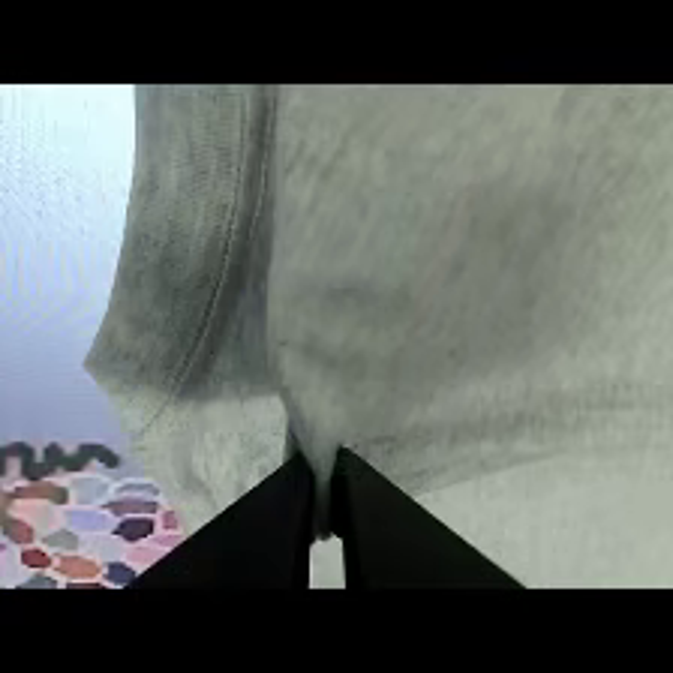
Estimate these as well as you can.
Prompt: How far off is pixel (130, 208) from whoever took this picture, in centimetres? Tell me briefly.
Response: The camera is separated from pixel (130, 208) by 18.1 centimetres.

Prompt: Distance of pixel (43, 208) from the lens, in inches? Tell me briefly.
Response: Relative to the camera, pixel (43, 208) sits at a depth of 7.3 inches.

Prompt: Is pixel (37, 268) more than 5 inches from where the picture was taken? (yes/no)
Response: Yes

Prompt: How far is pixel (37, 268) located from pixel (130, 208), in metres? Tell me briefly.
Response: The straight-line distance between pixel (37, 268) and pixel (130, 208) is 0.034 metres.

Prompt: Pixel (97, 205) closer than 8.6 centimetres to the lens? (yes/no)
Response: No

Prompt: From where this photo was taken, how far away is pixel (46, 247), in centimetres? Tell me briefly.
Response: Pixel (46, 247) is at a depth of 19.1 centimetres.

